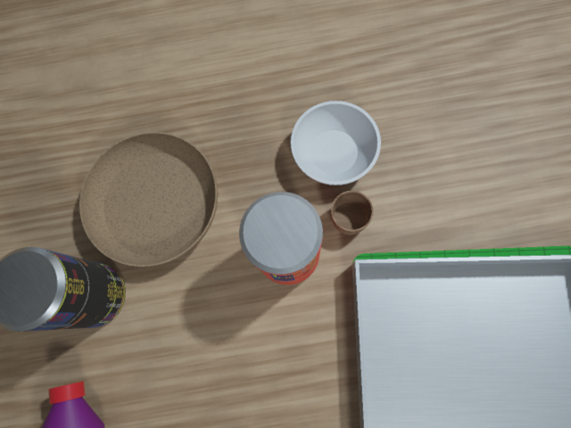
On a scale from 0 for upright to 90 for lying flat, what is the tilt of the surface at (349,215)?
90°
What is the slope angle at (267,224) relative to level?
0°
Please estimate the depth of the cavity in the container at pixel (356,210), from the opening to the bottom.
31mm
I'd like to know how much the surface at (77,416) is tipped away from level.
55°
